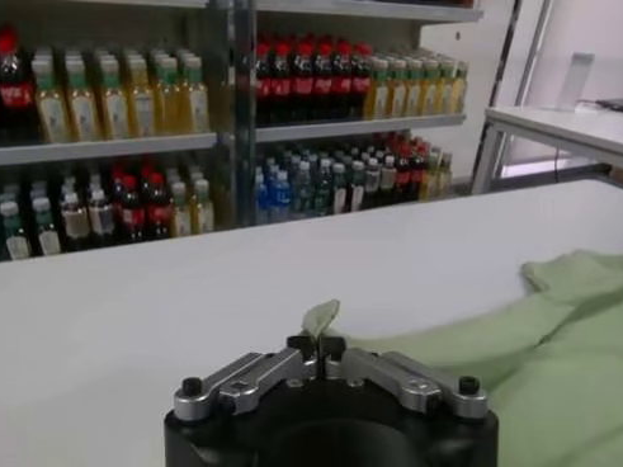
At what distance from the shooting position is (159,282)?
0.433 meters

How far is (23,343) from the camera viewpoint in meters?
0.340

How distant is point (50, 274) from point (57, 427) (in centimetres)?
20.0

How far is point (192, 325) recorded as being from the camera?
0.380m

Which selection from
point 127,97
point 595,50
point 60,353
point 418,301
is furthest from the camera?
point 595,50

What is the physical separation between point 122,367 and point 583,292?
1.546 feet

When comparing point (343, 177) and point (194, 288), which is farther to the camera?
point (343, 177)

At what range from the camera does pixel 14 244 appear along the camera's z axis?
103.9 centimetres

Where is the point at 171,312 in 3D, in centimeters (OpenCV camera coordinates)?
(-13.4, 7.6, 39.3)

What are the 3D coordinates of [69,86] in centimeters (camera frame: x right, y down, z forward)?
(-58.8, -35.5, 98.5)

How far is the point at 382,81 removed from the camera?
1.400m

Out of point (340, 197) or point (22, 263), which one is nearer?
point (22, 263)

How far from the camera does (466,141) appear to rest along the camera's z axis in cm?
249.8

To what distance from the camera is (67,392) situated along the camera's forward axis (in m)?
0.303

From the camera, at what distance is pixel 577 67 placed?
146.7 cm

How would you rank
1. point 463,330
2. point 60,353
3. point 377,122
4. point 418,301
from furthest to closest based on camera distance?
point 377,122
point 418,301
point 463,330
point 60,353

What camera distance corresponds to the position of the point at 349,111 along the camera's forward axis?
1410 mm

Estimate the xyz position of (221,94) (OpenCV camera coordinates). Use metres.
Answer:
(-0.241, -0.369, 1.108)

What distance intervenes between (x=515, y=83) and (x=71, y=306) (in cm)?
274.0

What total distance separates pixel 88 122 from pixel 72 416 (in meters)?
0.930

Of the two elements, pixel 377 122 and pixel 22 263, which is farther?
pixel 377 122

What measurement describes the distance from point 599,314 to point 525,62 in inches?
97.45

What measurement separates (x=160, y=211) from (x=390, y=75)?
880 millimetres
